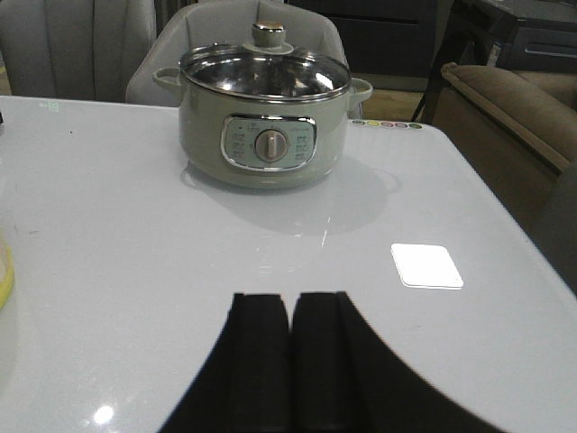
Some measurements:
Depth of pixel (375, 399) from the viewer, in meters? 0.076 m
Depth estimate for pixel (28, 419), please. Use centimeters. 33.1 cm
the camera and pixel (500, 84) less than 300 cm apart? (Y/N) Y
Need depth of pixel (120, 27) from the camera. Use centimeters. 133.2 cm
